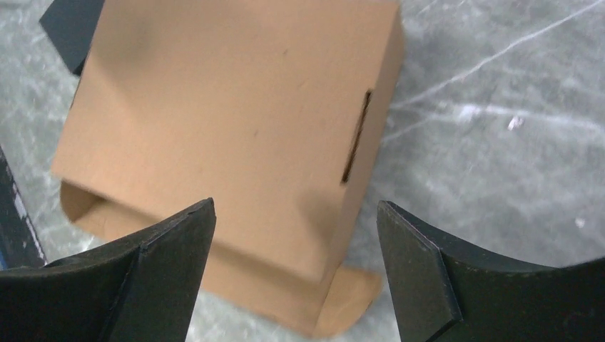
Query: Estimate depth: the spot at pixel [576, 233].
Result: 20.1 cm
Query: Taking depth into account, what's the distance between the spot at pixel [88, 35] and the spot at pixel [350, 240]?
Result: 35.0 cm
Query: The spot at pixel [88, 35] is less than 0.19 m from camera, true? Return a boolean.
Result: false
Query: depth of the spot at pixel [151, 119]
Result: 24.0 cm
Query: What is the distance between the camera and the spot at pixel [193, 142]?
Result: 22.6 cm
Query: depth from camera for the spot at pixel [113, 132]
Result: 25.1 cm
